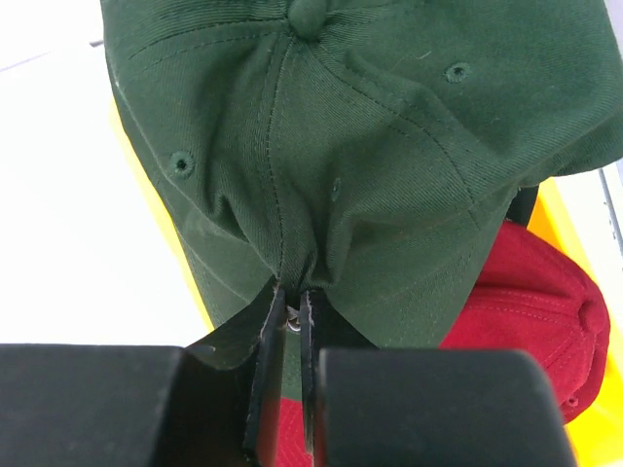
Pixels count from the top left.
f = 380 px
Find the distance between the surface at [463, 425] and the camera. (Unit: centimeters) That's 2.9 centimeters.
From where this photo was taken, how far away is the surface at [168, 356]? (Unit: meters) Roughly 0.039 meters.
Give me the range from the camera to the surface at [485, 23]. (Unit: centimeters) Roughly 12.5 centimeters.
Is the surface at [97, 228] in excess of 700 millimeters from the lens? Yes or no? No
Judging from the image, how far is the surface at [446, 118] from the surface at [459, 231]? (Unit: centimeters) Around 4.1 centimeters.
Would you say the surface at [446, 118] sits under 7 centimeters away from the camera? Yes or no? No
